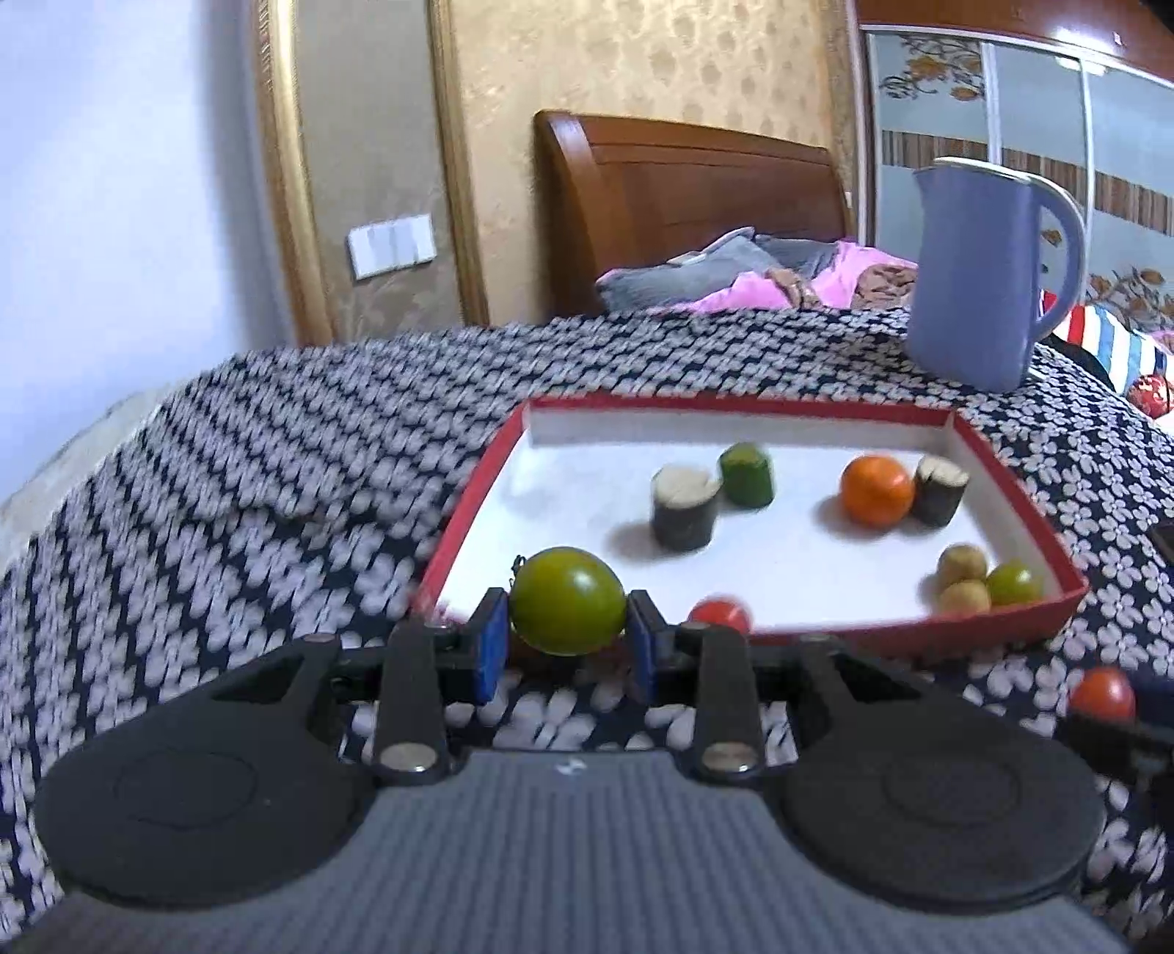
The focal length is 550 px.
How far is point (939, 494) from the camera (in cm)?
25.7
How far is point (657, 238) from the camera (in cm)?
130.3
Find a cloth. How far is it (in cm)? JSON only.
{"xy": [177, 564], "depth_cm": 29.3}
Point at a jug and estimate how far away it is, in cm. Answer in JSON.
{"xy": [976, 323], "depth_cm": 41.7}
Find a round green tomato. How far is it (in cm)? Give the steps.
Location: (569, 604)
Opposite edges: (567, 547), (567, 655)
Apparent span = 655 - 547 = 108 px
Physical span ~ 2.9 cm
Depth = focal length * physical span / apparent span = 550 * 2.9 / 108 = 14.8 cm
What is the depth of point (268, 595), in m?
0.268
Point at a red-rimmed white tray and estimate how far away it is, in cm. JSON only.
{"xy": [564, 475], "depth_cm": 34.4}
